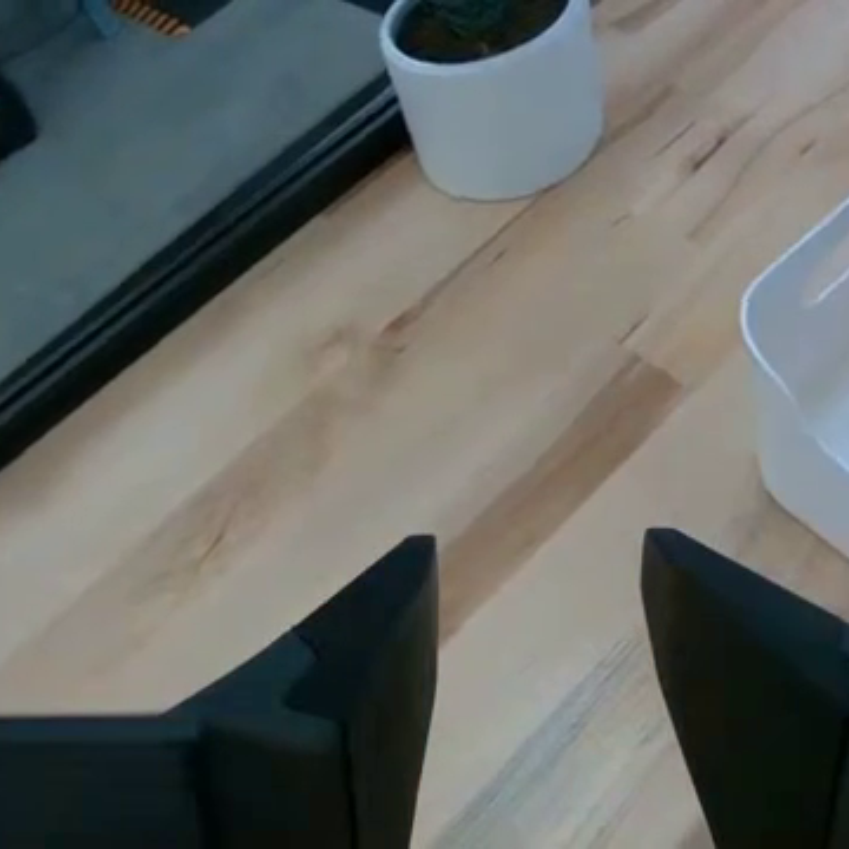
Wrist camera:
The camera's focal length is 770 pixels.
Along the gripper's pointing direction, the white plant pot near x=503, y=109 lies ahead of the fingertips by 27.5 cm.
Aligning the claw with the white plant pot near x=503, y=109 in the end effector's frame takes 0.5 cm right and 7.5 cm up.
